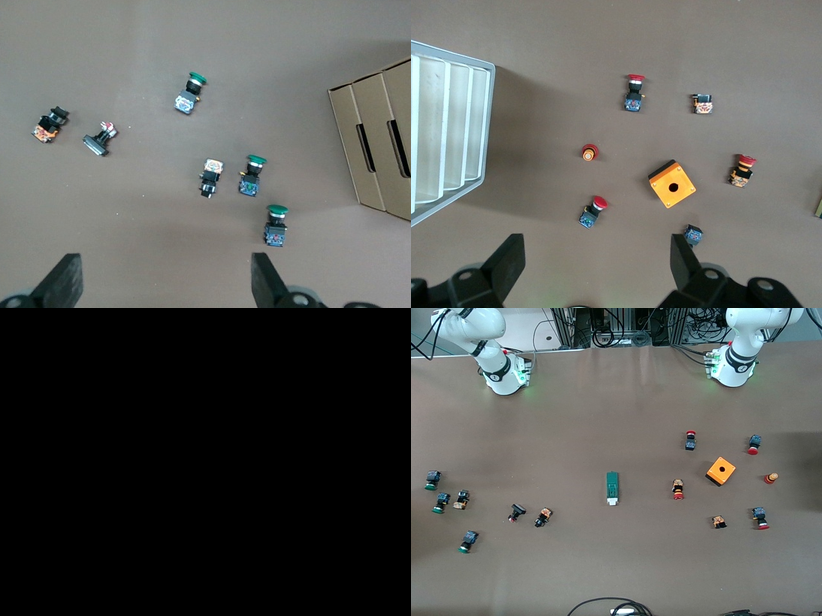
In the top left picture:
(1) How far is the cardboard box located at (388, 146) from my fingertips?
(1) 8.3 inches
(2) 35.6 inches
(3) 73.5 inches
(4) 17.2 inches
Solution: 4
